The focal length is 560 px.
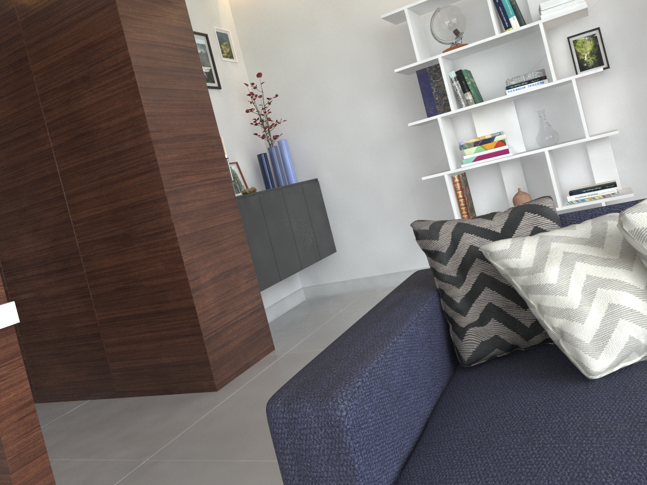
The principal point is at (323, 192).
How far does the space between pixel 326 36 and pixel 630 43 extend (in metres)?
1.98

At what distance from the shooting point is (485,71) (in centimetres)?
364

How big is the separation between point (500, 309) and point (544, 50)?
2.55 m

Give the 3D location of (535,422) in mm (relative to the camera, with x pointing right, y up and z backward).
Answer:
(398, -432, -1048)

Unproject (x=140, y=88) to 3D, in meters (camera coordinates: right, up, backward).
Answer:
(-0.90, 0.51, -2.73)

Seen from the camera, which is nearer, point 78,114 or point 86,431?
point 86,431

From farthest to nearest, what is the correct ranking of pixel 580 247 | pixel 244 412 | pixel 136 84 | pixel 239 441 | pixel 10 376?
pixel 136 84
pixel 244 412
pixel 239 441
pixel 10 376
pixel 580 247

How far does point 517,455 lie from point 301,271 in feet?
11.6

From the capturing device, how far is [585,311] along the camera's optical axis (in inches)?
47.5

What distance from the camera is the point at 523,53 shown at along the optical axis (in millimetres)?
3532

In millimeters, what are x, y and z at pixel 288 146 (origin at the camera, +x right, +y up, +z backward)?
(-268, 355, -4262)

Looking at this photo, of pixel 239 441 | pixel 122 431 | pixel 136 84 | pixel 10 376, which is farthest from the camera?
pixel 136 84

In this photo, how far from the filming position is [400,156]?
397cm

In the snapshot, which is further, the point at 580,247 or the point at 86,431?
the point at 86,431

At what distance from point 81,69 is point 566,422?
2717 millimetres

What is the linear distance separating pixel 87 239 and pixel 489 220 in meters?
2.28

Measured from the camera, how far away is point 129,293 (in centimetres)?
292

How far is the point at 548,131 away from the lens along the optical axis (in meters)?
3.30

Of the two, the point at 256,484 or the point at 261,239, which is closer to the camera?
the point at 256,484

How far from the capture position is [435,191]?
3891 mm

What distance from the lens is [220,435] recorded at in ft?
7.21

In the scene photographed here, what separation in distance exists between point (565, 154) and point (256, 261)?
2.03 metres

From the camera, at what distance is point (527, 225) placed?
4.95 feet
